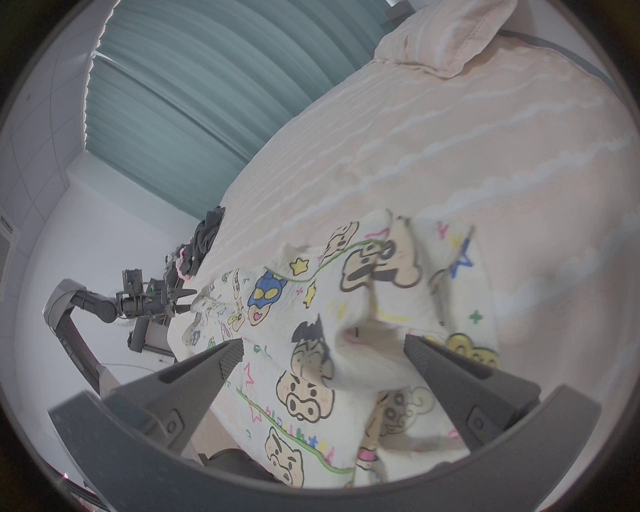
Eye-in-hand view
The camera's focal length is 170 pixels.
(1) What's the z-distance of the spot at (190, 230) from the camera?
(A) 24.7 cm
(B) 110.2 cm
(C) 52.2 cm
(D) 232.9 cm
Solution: D
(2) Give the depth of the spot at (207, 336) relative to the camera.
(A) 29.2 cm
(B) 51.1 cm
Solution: A
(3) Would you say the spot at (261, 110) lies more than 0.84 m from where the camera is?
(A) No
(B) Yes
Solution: B
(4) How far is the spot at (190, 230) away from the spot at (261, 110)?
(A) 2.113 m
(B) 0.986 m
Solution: A
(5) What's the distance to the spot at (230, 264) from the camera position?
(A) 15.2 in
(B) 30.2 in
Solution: A
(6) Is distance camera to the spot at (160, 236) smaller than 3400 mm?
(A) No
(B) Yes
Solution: B
